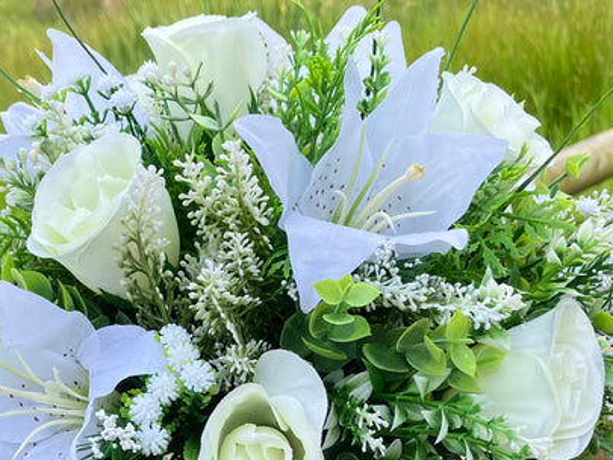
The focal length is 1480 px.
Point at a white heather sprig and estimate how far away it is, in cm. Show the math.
Position in the image: (441, 294)
Edges: (354, 273), (521, 310)
Size in the image = √((521 - 354)² + (310 - 273)²) = 171 px
Actual size ≈ 6.8 cm
Distance = focal length · actual size / size in the image = 1480 · 6.8 / 171 = 58.9 cm
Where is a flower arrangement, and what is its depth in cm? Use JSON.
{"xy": [282, 329], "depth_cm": 62.7}
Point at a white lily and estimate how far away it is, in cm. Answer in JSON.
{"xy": [26, 409], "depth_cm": 62.5}
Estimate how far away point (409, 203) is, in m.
0.619
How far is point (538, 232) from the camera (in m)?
0.622
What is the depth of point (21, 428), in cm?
63.0
